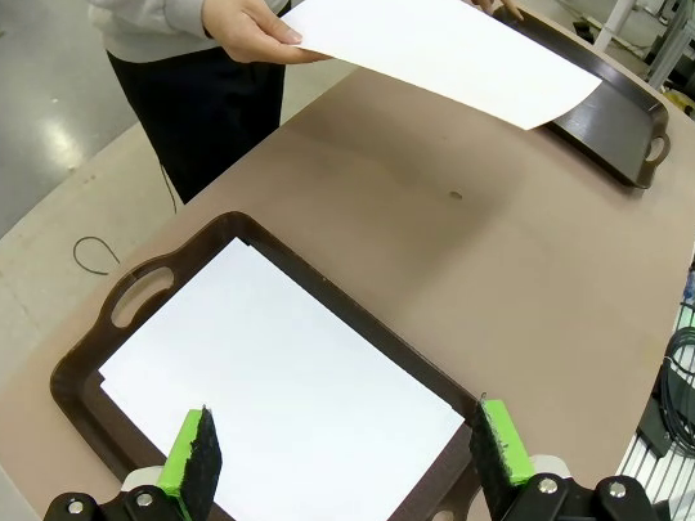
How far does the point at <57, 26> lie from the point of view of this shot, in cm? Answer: Approx. 208.2 centimetres
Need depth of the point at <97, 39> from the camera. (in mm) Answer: Approx. 2023 millimetres
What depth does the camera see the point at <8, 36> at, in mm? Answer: Approx. 2044 millimetres
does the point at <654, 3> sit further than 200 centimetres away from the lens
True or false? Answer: True
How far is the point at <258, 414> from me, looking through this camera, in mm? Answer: Approx. 426 millimetres
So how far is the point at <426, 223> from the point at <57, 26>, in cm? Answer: Approx. 268.9 centimetres
